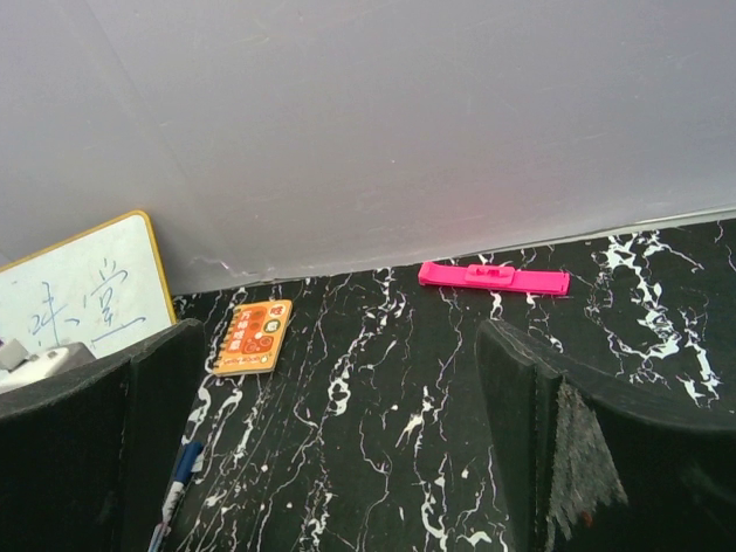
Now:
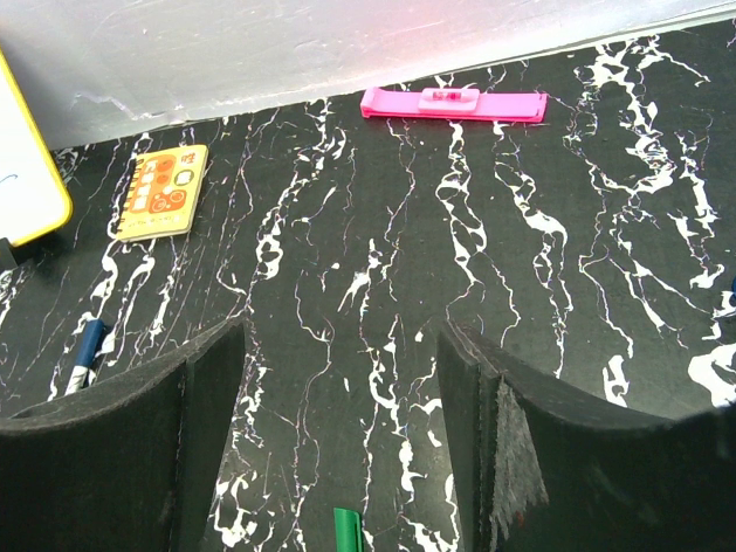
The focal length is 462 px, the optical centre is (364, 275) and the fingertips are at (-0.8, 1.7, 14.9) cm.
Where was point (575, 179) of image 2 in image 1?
[596, 343]
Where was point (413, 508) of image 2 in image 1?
out of view
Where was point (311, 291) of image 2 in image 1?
[373, 428]
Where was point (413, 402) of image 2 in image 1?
[460, 534]
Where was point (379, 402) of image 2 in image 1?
[430, 532]
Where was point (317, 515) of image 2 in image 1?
out of view
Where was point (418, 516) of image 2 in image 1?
out of view
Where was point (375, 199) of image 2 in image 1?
[428, 352]
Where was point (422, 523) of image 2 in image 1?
out of view
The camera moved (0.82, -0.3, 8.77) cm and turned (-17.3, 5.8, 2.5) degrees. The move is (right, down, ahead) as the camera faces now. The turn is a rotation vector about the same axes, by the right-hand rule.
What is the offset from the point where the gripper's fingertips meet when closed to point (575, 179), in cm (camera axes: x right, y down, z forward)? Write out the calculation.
Same point in image 1: (596, 343)
Lens distortion: small
Corrected for the turn = (596, 343) rotated by (17.3, -5.8, -2.5) degrees = (540, 194)
Shift in x = 540 − 575 = -35 px
Pixels from centre = 540 − 364 = 176 px
Depth = (focal length × move right − pixels from centre × move ahead) / shift = (462 × 0.82 − 176 × 8.77) / (-35) = (378.84 − 1543.52) / (-35) = -1164.68 / (-35) = 33.3 cm
Right of the camera = (x − centre x) × depth / focal length = (575 − 364) × 33.3 / 462 = 15.2 cm
Down from the camera = (y − centre y) × depth / focal length = (179 − 275) × 33.3 / 462 = -6.9 cm
From the fingertips = (right, down, depth) − fingertips = (15.2, -6.9, 33.3) − (-0.8, 1.7, 14.9) = (16.0, -8.6, 18.4) cm
If I closed now, would that point be between the fingertips? no
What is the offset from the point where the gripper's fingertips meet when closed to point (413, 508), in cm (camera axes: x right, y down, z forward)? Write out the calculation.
Same point in image 1: out of view, so can't triangulate
Depth by eye ≈ 26.9 cm
Right of the camera = (x − centre x) × depth / focal length = (413 − 364) × 26.9 / 462 = 2.9 cm
Down from the camera = (y − centre y) × depth / focal length = (508 − 275) × 26.9 / 462 = 13.6 cm
From the fingertips = (right, down, depth) − fingertips = (2.9, 13.6, 26.9) − (-0.8, 1.7, 14.9) = (3.7, 11.9, 12.0) cm
If I closed now, would that point be between the fingertips? no
